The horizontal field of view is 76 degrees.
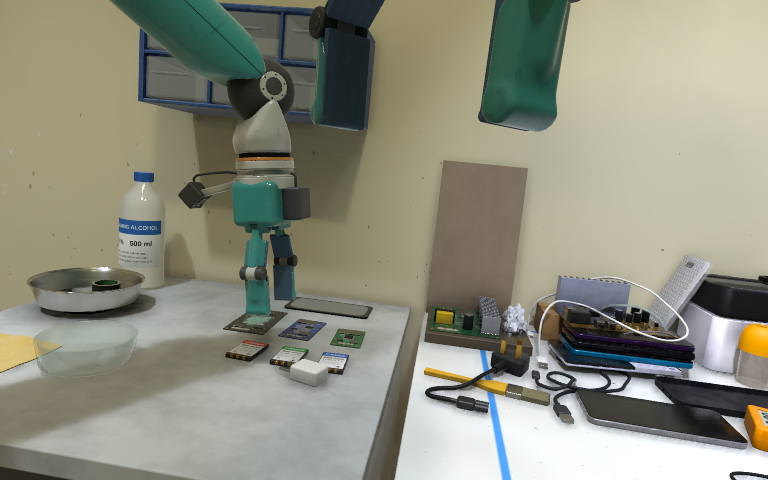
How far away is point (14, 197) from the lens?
97.9 cm

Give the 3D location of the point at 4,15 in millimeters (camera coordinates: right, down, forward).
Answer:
(-715, -423, 931)

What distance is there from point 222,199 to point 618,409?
2.379 feet

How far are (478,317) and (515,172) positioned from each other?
0.255 m

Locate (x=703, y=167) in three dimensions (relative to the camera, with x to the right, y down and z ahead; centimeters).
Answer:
(52.3, -11.9, 80.8)

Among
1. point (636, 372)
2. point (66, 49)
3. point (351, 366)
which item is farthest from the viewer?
point (66, 49)

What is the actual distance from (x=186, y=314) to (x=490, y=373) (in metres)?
0.453

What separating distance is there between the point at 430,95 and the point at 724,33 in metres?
0.468

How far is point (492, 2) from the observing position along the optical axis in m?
0.816

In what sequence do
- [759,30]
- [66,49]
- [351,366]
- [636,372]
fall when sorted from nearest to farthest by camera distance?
[351,366], [636,372], [759,30], [66,49]

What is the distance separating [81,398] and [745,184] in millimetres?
969

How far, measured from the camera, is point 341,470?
1.327 ft

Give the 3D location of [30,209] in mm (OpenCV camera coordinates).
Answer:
(-700, -60, 978)

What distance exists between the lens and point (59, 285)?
76.1 centimetres

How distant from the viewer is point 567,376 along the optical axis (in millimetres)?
644

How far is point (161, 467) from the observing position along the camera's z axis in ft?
1.266

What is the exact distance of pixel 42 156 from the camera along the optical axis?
95.9 centimetres

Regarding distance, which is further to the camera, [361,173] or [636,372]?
[361,173]

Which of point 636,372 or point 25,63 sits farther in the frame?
point 25,63

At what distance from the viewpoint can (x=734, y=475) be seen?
45.2 cm

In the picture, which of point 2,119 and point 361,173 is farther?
point 2,119

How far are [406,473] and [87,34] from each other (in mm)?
952

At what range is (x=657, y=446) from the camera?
1.617 feet
